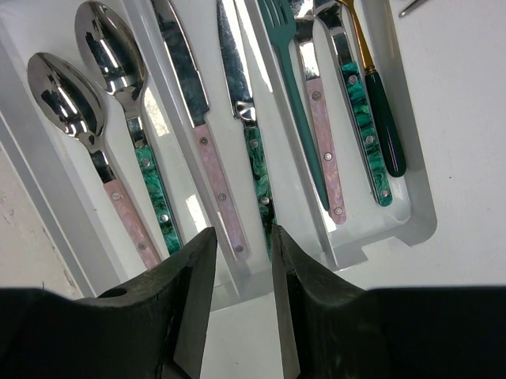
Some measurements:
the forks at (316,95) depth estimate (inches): 9.1
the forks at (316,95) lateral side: right
